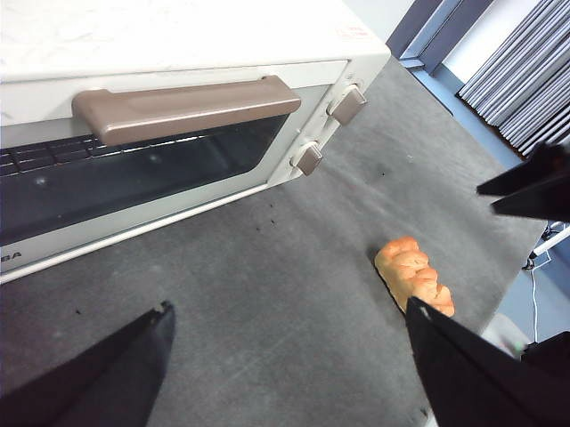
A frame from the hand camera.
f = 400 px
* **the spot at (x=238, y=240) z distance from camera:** 42.0 cm.
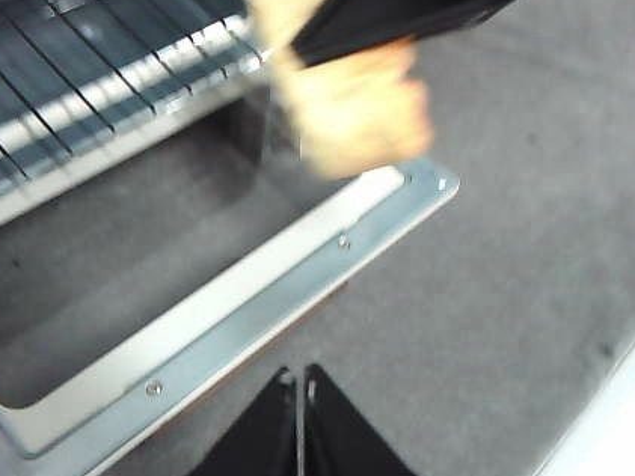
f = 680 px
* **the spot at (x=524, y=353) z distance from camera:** 39.1 cm.
